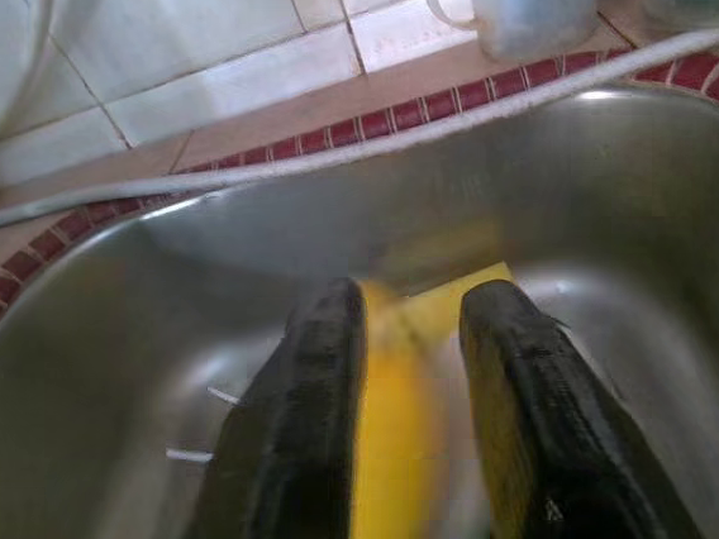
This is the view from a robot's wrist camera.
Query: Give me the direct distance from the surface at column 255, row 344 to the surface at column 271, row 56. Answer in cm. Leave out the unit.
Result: 20.7
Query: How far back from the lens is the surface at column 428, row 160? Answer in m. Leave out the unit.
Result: 0.292
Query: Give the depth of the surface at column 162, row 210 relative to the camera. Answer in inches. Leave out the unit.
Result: 12.8
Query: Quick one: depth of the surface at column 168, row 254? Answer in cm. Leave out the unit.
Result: 34.4
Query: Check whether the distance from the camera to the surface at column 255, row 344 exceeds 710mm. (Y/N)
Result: N
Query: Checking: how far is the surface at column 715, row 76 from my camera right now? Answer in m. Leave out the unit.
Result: 0.223
